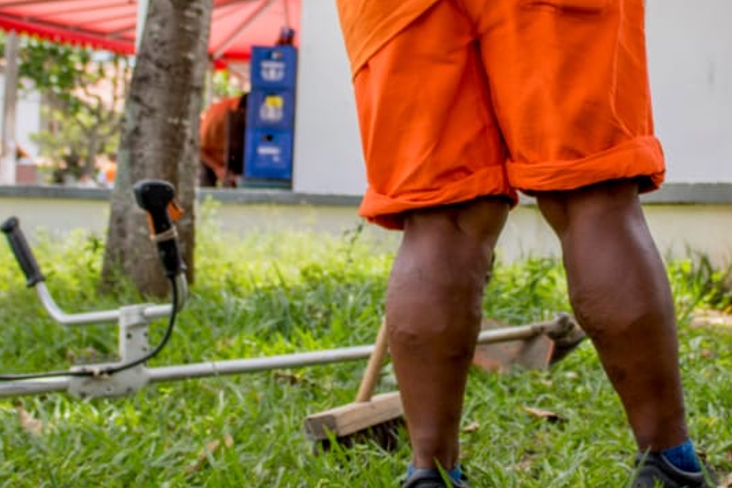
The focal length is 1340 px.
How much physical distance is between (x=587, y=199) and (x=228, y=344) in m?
2.37

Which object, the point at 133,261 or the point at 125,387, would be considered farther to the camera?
the point at 133,261

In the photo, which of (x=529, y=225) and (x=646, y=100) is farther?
(x=529, y=225)

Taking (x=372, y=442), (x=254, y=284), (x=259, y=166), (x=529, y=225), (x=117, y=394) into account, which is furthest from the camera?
(x=259, y=166)

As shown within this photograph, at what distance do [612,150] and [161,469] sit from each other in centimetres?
111

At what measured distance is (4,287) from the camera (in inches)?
258

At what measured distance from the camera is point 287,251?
7644 mm

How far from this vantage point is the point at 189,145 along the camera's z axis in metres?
6.07

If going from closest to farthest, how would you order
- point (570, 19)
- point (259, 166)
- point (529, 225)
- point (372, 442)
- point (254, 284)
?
point (570, 19) < point (372, 442) < point (254, 284) < point (529, 225) < point (259, 166)

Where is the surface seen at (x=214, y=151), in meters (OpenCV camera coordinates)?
(-1.48, -0.92, 13.32)

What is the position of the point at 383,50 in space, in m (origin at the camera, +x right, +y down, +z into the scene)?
(0.03, -0.32, 2.19)

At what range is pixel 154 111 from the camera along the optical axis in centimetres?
595

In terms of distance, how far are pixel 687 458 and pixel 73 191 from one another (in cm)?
979

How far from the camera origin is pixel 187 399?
3.43 metres

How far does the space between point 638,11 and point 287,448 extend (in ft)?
3.76

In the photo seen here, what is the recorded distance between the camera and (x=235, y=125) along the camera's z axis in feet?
44.3

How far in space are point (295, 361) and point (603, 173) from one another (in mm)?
1413

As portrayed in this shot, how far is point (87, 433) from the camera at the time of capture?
9.86 feet

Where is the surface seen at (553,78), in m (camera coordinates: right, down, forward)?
(0.29, -0.26, 2.09)

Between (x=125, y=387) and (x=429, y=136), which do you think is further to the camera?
(x=125, y=387)

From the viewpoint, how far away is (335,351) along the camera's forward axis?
342cm

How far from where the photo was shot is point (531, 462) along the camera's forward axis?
266 centimetres

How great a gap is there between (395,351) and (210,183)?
11491 mm
